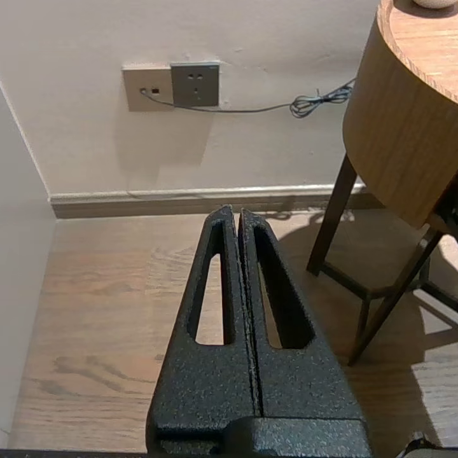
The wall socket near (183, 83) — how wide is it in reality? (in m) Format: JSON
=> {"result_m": 0.070}
